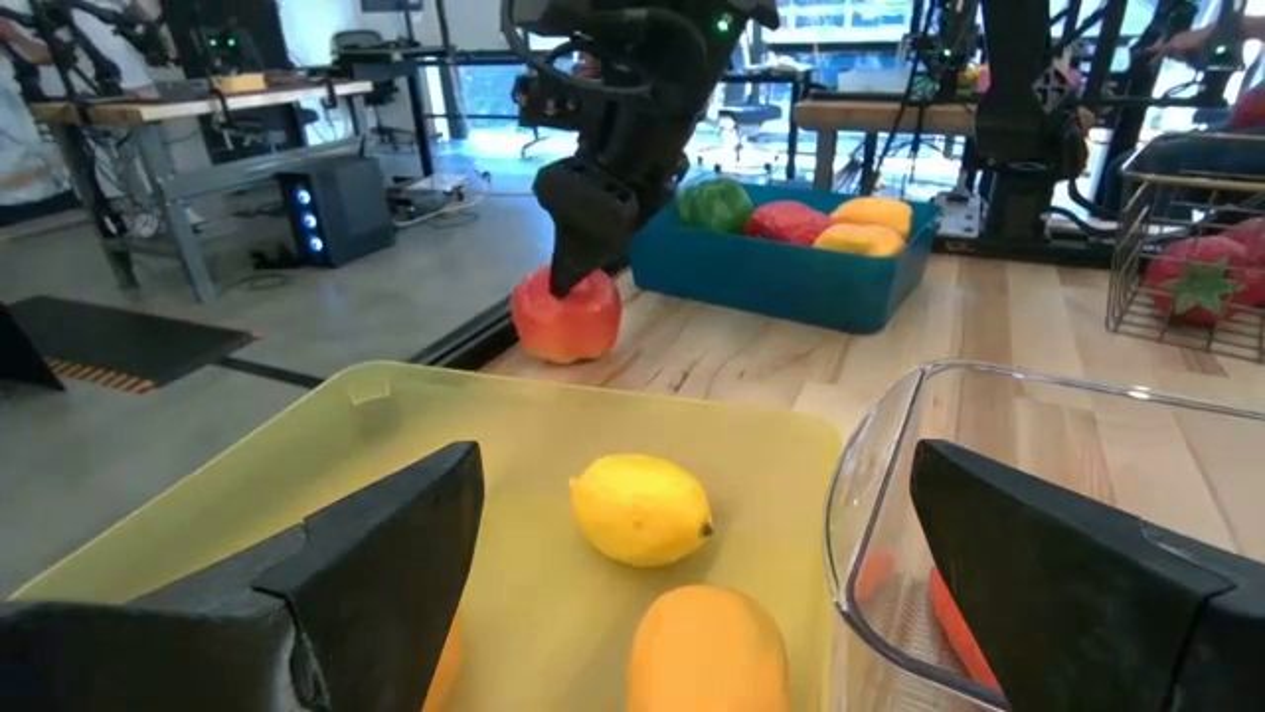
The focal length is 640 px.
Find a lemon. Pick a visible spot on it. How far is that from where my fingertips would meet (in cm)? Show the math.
Where the fingertips would meet: at (698, 474), depth ~ 11.0 cm
Lemon: at (643, 509), depth ~ 27.3 cm
Forward = object depth - fingertip depth = 27.3 - 11.0 = 16.3 cm
Right of the fingertips ~ -0.8 cm
Down from the fingertips ~ 4.3 cm
Straight-line distance = sqrt(forward**2 + right**2 + down**2) = sqrt(16.3**2 + (-0.8)**2 + 4.3**2) = 16.9 cm
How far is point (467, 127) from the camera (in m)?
5.435
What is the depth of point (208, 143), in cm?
329.6
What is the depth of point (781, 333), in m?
0.515
